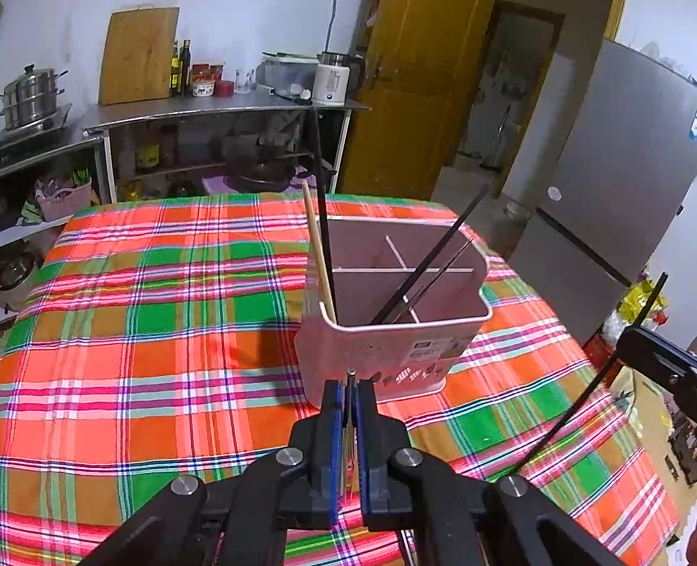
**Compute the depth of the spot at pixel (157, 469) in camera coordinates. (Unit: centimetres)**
20.7 cm

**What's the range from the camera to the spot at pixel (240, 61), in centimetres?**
130.9 cm

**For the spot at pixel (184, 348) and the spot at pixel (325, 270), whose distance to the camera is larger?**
The spot at pixel (184, 348)

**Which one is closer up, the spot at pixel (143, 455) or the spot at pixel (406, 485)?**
The spot at pixel (406, 485)

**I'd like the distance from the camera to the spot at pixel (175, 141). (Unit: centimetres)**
129.0 cm

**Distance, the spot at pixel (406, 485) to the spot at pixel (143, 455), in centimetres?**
24.6 cm

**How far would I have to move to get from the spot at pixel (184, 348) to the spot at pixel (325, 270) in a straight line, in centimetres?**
17.2 cm

